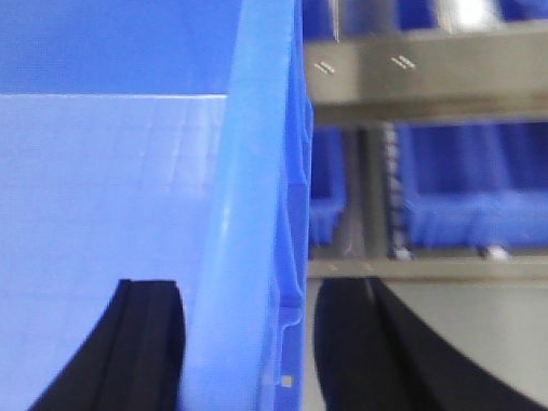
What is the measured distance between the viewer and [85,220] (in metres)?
0.310

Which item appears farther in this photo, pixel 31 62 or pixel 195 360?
pixel 31 62

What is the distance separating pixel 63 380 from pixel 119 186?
0.244 meters

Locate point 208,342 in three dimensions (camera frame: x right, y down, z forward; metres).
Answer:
(-0.013, 0.027, 0.109)

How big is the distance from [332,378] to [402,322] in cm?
1.5

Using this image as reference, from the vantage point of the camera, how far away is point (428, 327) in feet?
0.306

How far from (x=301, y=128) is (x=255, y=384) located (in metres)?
0.133

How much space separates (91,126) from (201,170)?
0.081 meters

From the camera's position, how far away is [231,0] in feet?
0.894

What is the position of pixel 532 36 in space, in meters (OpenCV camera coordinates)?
(0.183, -0.121, 0.385)

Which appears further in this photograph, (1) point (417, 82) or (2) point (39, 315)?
(1) point (417, 82)

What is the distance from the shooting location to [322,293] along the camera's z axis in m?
0.108

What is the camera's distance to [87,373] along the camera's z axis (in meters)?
0.083

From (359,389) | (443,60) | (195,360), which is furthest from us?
(443,60)

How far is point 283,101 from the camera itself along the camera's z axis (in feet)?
0.459

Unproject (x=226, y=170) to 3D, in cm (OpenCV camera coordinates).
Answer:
(-1.1, -0.8, 11.9)

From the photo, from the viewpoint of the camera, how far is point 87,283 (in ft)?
0.921

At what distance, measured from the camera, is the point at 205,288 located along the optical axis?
0.108 metres

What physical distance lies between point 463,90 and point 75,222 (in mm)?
301

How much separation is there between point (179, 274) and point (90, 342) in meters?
0.203

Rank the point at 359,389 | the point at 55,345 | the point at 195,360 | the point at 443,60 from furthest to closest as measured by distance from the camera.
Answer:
the point at 443,60 → the point at 55,345 → the point at 195,360 → the point at 359,389

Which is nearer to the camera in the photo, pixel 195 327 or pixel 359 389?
pixel 359 389

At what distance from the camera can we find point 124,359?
0.087 m
